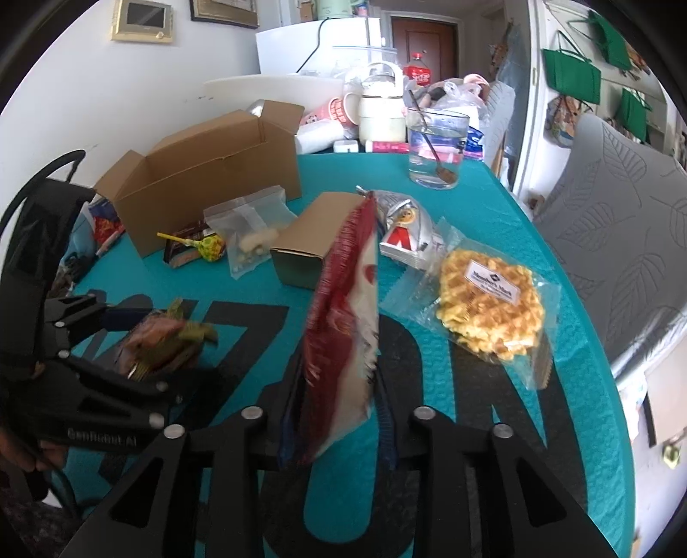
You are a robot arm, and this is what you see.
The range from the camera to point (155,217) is 25 centimeters.
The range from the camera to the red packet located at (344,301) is 10 centimeters.
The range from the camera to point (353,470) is 12 centimeters.
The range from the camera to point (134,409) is 8 centimeters.
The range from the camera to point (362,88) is 40 centimeters.
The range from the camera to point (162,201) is 24 centimeters.
